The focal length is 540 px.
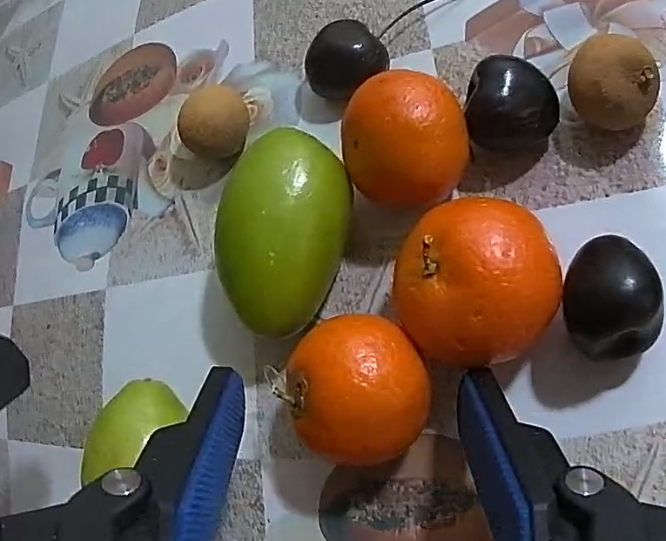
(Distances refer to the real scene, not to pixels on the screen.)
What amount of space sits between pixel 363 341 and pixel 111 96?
179mm

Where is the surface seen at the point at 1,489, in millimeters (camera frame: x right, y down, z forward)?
(-152, 102, 196)

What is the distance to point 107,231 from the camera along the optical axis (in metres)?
0.202

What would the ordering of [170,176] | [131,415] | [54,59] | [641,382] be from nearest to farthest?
[641,382]
[131,415]
[170,176]
[54,59]

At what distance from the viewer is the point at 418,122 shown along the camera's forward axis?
0.124 meters

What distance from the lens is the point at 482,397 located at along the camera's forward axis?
0.103 metres

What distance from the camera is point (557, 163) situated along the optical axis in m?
0.140

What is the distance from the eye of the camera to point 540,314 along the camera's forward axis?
0.108 metres

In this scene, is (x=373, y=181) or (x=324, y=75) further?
(x=324, y=75)

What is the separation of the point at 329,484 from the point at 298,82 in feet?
0.438

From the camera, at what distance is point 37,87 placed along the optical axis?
0.831 ft

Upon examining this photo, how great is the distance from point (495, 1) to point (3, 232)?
0.809 feet

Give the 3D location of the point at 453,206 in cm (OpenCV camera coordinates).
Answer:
(2.7, -1.4, 11.7)

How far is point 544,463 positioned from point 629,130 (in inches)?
4.04

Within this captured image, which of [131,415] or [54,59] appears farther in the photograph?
[54,59]

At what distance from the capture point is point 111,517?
0.223ft

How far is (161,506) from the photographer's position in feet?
0.241

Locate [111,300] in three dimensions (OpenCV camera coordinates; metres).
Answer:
(-0.085, 0.012, 0.192)

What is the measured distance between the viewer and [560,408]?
0.125 metres

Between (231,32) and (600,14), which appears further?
(231,32)

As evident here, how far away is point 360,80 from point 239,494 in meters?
0.133

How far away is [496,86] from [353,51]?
48 mm

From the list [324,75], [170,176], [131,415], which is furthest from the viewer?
[170,176]
